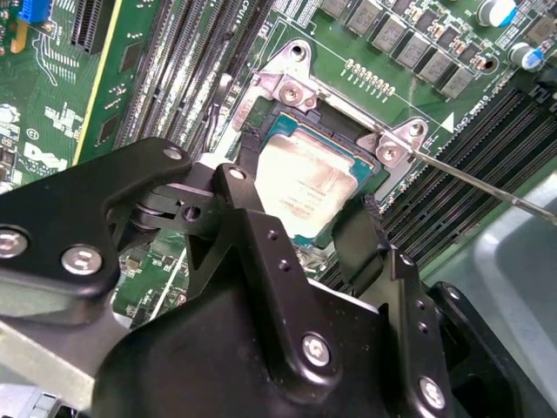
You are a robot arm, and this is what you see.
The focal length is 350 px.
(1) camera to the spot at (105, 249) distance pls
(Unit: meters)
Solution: Its depth is about 0.065 meters.
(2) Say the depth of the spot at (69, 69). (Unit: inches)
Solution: Estimated at 5.2 inches.
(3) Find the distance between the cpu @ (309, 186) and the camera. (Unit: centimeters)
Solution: Maybe 14.8 centimeters.
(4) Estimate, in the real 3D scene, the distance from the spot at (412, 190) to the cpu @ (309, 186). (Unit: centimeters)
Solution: Looks like 4.7 centimeters.
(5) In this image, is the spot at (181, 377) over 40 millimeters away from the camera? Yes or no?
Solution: Yes
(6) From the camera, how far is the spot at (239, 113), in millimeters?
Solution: Close to 138 millimeters.
